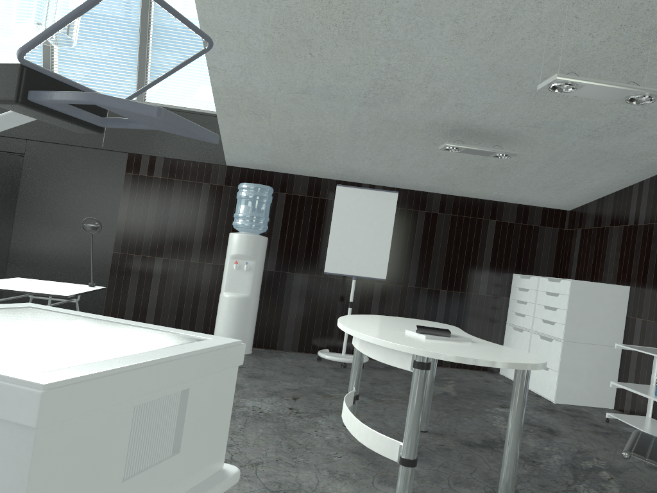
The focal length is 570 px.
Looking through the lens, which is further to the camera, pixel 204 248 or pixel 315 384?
pixel 204 248

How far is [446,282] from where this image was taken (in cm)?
655

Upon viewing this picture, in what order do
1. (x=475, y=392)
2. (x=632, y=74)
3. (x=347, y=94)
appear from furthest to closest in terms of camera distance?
(x=475, y=392) → (x=347, y=94) → (x=632, y=74)

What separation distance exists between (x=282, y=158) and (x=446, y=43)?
2.75 m

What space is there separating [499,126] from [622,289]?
6.94ft

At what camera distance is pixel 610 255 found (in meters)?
5.76

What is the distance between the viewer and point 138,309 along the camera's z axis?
245 inches

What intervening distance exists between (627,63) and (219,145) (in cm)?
418

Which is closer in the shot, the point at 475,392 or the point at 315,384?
the point at 315,384

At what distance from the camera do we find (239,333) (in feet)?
19.2

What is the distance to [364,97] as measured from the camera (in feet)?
14.0

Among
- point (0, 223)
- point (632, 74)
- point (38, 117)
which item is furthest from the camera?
point (0, 223)

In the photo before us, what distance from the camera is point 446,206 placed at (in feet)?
21.5

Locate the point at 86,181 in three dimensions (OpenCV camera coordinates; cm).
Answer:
(-263, -71, 619)

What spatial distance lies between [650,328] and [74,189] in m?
5.88

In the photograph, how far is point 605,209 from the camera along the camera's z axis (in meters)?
5.97

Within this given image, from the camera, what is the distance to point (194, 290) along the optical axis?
628 centimetres

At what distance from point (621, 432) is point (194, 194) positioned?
4.67 meters

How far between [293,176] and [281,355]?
1.98m

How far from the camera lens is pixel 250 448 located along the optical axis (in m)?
3.20

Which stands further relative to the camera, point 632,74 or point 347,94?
point 347,94

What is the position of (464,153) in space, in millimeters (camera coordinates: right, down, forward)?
(1245, -851, 5221)

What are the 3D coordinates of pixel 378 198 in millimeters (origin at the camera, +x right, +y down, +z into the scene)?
(537, -510, 6072)
